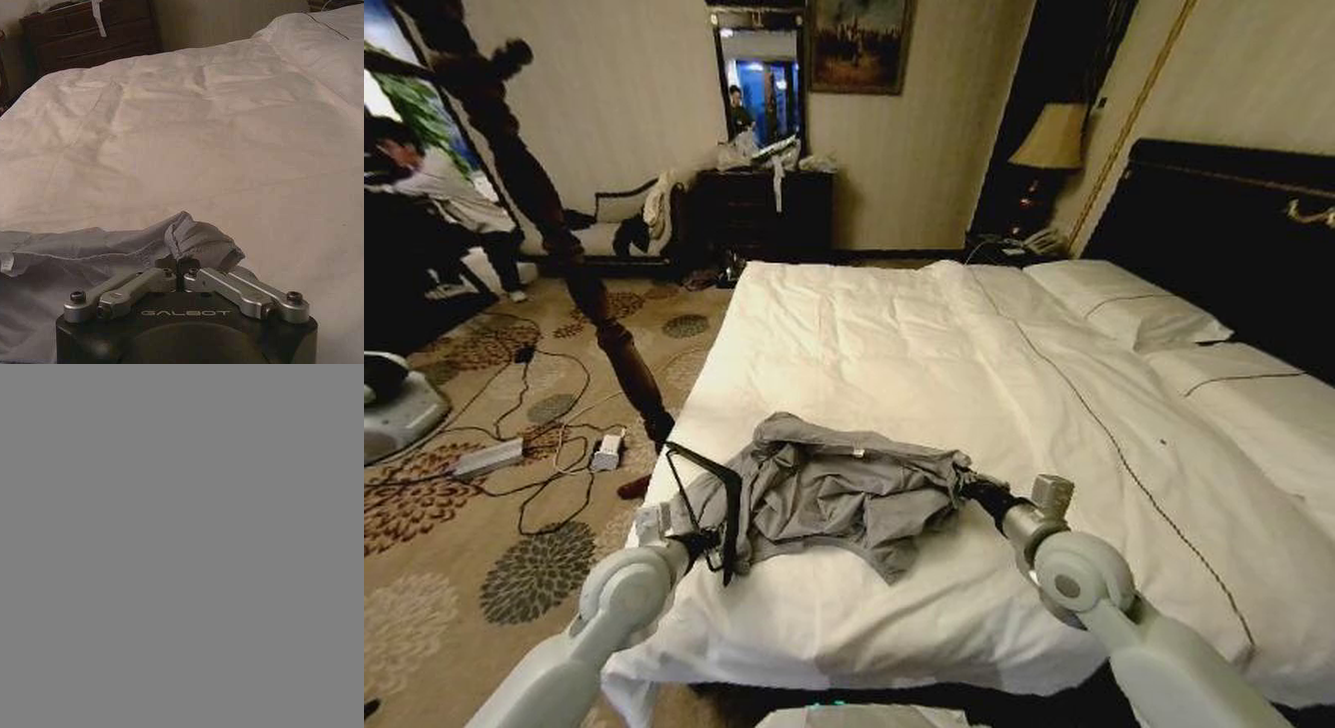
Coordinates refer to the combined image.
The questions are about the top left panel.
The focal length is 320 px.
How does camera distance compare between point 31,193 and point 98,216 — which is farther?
point 31,193

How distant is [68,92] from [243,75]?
0.69 meters

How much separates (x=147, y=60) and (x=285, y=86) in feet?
2.68

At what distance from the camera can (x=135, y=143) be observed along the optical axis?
74.4 cm

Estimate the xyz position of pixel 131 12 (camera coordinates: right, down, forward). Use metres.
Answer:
(-0.434, -1.454, 2.768)

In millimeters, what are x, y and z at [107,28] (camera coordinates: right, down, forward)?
(-655, -1351, 2817)

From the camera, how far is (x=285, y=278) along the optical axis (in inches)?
14.81

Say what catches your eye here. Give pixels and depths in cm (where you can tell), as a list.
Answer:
- shirt (23, 271)
- white duvet (229, 138): 68.0 cm

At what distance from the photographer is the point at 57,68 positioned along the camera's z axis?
2962 mm

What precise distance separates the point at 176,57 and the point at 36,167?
95.7 cm

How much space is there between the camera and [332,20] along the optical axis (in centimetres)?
121.3

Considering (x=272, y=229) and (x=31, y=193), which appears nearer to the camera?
(x=272, y=229)

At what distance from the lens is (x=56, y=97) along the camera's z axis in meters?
1.23

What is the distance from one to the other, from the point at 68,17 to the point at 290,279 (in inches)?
120.11

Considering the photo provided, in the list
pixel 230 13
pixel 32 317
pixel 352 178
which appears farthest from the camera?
pixel 230 13

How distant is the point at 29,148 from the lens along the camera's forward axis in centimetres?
82.2

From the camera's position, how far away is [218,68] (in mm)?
1176

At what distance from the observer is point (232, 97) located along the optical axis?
875 millimetres
